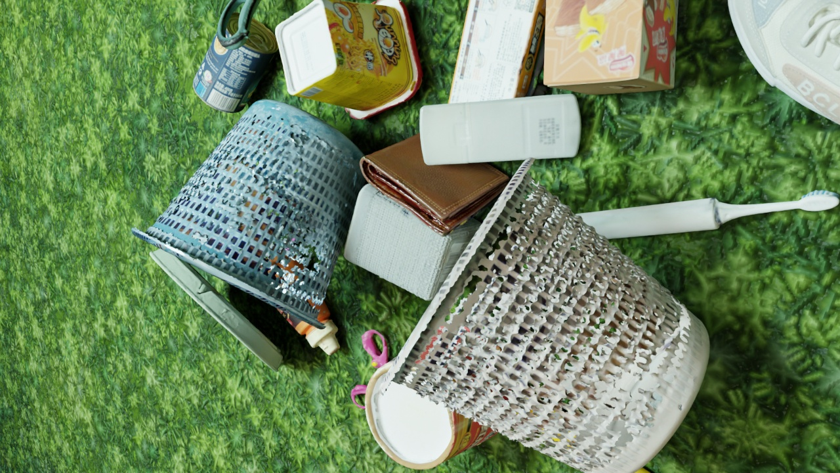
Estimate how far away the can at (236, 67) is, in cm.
79.9
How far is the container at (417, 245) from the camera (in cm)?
63.9
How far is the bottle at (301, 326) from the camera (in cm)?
78.7
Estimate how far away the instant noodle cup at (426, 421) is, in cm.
62.8
